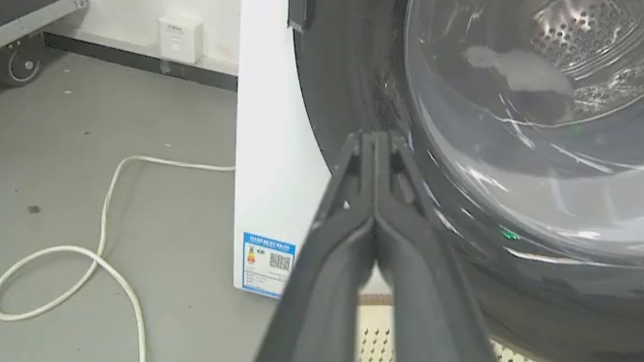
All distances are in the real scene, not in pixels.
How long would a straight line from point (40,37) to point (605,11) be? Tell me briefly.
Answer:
About 117.1 centimetres.
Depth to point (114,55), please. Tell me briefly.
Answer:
Close to 121.4 centimetres.
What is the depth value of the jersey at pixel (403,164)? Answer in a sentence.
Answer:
I can't tell, because I don't see any jersey.
